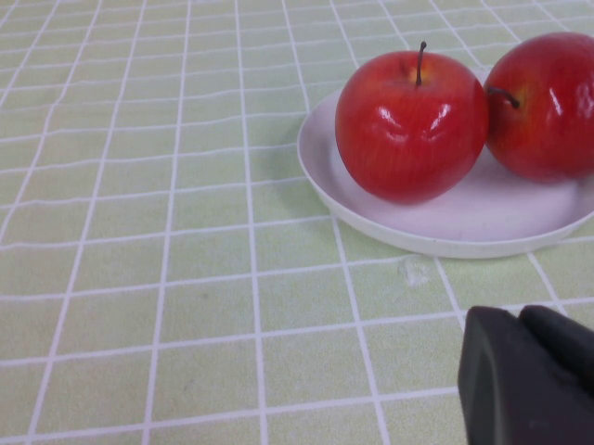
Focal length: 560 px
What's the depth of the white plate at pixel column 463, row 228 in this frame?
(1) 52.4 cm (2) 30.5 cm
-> 2
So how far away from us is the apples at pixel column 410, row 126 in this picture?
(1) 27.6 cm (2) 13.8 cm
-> 1
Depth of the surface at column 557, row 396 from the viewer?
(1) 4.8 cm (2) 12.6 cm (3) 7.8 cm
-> 3
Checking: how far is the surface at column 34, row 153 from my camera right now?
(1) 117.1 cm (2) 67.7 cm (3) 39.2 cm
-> 3
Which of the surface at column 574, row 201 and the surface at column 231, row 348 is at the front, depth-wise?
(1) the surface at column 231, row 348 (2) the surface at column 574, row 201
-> 1
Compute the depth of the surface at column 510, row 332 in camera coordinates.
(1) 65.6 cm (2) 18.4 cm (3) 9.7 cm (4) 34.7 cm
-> 3
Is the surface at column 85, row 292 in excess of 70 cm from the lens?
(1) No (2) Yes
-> 1
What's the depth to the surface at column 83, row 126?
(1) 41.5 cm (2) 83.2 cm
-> 1
